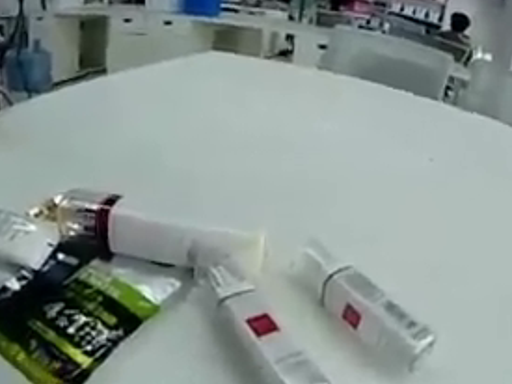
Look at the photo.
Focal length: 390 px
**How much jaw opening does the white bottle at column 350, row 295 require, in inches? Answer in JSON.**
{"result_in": 1.3}

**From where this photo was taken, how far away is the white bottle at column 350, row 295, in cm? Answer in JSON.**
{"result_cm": 25.3}

